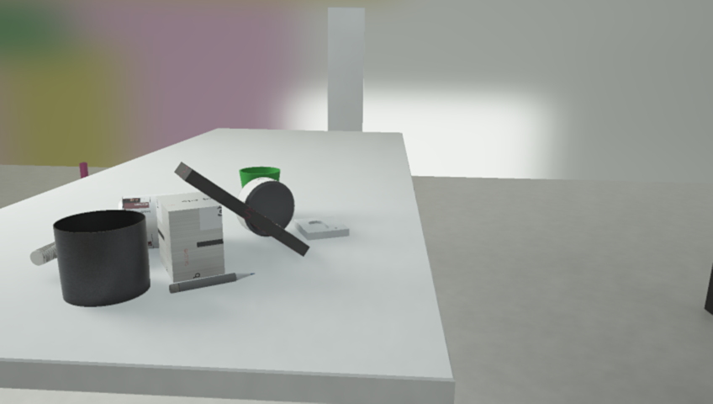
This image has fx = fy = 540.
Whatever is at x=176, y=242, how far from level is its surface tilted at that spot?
90 degrees

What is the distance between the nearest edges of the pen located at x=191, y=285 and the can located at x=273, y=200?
6 inches

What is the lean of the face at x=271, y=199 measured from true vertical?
0 degrees

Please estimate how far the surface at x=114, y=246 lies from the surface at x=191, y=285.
4 inches

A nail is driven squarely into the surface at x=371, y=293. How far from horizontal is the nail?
90 degrees

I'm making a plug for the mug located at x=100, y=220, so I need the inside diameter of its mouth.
4 inches

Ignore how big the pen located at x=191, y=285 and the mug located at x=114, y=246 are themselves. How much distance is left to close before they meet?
1 inch

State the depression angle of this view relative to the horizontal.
14 degrees

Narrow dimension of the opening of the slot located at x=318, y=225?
1 inch

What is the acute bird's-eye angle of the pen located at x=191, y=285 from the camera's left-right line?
30 degrees

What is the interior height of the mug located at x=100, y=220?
3 inches

